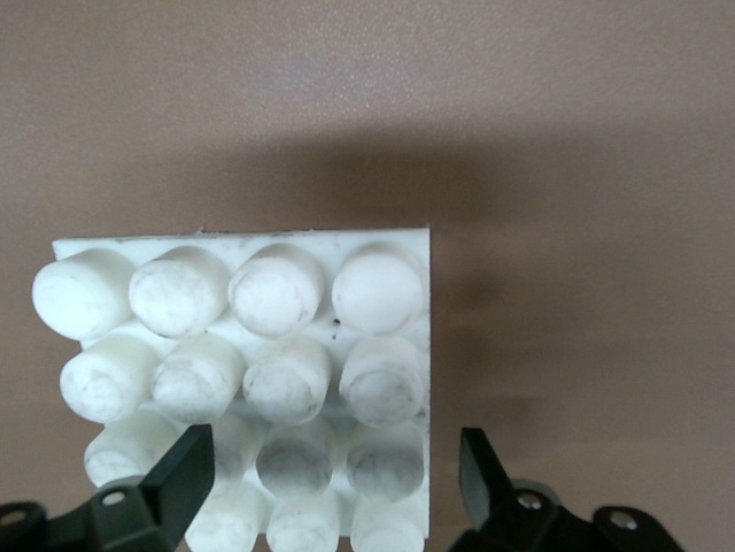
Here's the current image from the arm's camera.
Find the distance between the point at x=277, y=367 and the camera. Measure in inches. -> ~5.8 in.
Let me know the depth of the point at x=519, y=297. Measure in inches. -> ~5.9 in.
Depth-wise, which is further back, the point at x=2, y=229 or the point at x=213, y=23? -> The point at x=2, y=229.
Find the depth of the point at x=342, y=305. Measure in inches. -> ~5.4 in.
